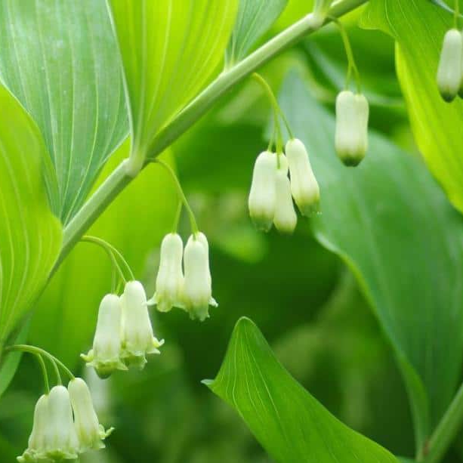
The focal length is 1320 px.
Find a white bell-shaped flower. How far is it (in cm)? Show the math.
Location: (137, 326)
Opposite edges: (134, 280), (140, 367)
Size in the image = √((140 − 134)² + (367 − 280)²) = 87 px
True size ≈ 1.8 cm
Distance = focal length × true size / size in the image = 1320 × 1.8 / 87 = 27.3 cm
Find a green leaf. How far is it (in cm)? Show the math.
Location: (395, 253)
Opposite edges: (293, 76), (454, 392)
Size in the image = √((454 − 293)² + (392 − 76)²) = 355 px
True size ≈ 9.6 cm
Distance = focal length × true size / size in the image = 1320 × 9.6 / 355 = 35.7 cm
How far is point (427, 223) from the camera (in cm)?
36.9
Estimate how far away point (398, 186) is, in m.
0.373
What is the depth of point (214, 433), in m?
0.475
